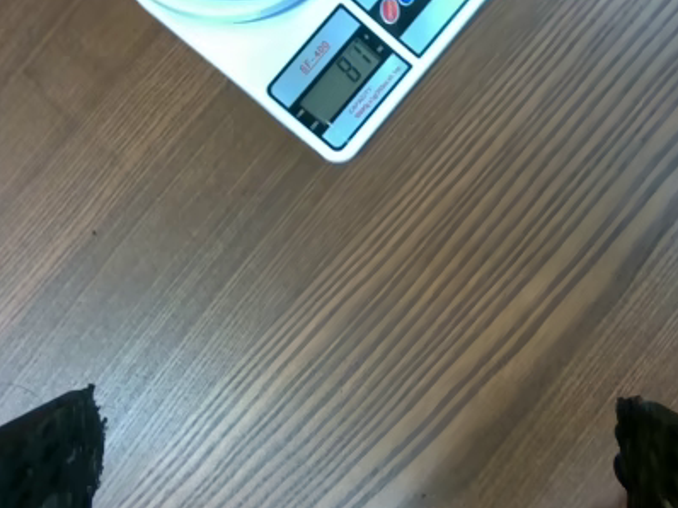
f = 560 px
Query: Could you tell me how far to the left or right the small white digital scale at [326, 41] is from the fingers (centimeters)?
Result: 2.6cm to the left.
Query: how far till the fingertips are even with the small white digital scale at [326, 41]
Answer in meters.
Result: 0.261m.
